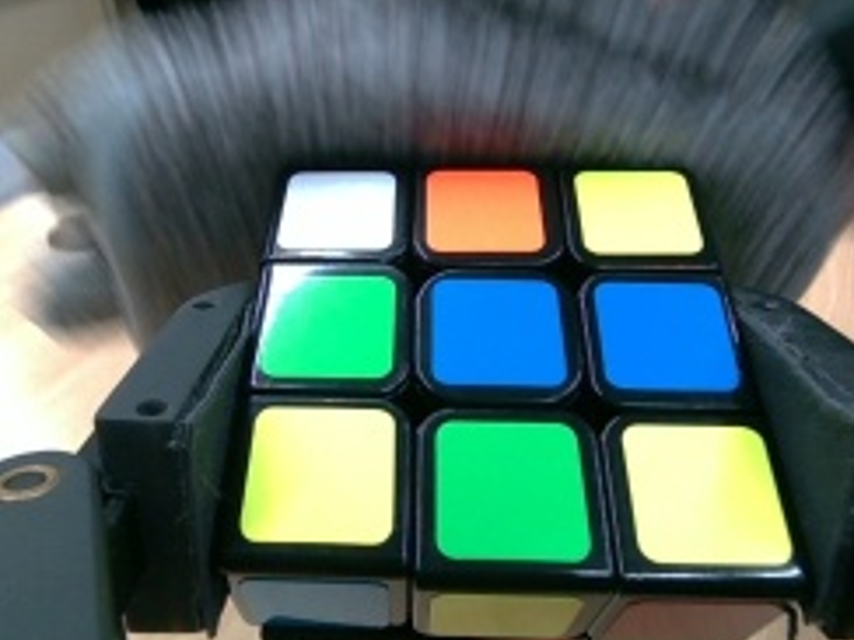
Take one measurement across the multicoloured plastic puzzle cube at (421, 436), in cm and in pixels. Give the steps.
Physical size ≈ 5.5 cm
Endpoints: (235, 444), (759, 423)
Size in the image = √((759 − 235)² + (444 − 423)²) = 524 px
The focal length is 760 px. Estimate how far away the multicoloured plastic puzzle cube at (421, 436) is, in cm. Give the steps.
Depth = focal length × physical size ÷ size in the image = 760 × 5.5 ÷ 524 = 8.0 cm
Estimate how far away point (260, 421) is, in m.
0.08
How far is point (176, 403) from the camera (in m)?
0.07
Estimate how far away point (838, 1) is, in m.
0.11
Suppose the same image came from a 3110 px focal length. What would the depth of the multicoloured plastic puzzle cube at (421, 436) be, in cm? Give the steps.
Depth = focal length × physical size ÷ size in the image = 3110 × 5.5 ÷ 524 = 32.6 cm
